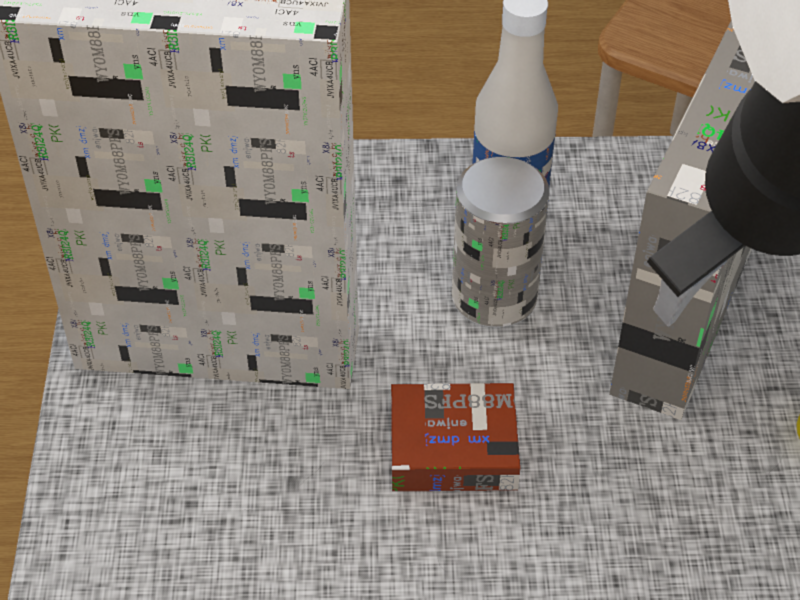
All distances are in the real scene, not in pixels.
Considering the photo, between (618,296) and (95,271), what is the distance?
400 millimetres

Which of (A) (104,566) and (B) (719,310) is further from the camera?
(B) (719,310)

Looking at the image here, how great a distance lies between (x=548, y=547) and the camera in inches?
38.64

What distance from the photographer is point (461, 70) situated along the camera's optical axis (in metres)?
2.607

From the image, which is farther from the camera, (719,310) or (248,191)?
(719,310)

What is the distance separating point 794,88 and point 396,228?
0.817 m

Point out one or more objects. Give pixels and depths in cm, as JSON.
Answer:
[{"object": "box", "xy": [454, 437], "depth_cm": 100.5}]

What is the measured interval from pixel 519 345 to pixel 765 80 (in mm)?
717

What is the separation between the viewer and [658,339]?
39.32 inches

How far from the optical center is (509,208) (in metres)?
1.019

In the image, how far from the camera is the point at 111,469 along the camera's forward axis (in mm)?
1022

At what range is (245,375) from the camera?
3.497ft

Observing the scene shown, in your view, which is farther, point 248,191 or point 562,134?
point 562,134

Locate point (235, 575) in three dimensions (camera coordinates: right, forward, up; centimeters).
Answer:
(-10.9, 96.7, -18.3)

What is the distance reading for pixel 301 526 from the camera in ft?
3.254

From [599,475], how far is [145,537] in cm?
31.5

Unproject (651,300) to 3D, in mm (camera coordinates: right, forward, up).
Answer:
(168, 974, 0)

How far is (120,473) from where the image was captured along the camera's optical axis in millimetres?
1019
